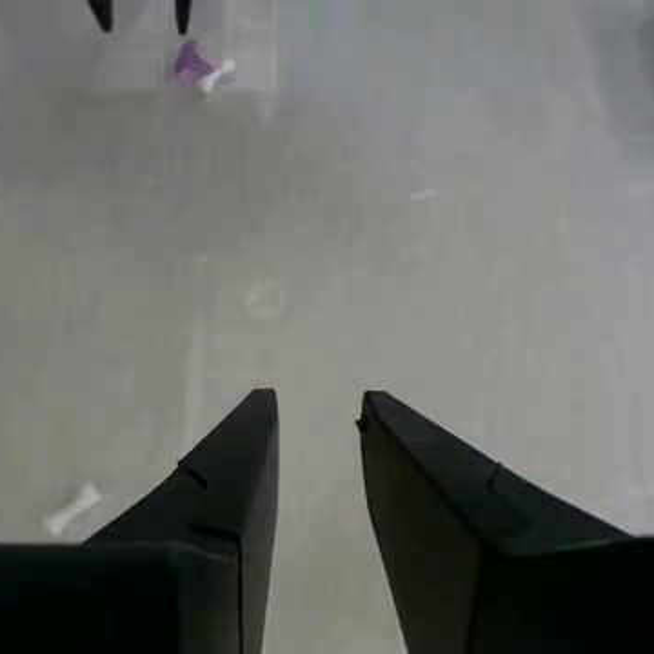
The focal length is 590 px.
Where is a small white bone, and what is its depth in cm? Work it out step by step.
Pixel: (64, 516)
Endpoints: (50, 529), (97, 489)
Size in the image = sqrt((97 - 50)**2 + (529 - 489)**2) = 62 px
Real size ~ 2.5 cm
Depth = focal length * real size / size in the image = 590 * 2.5 / 62 = 23.8 cm
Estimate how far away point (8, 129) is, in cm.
31.9
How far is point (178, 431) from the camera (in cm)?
25.9
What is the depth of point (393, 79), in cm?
32.6
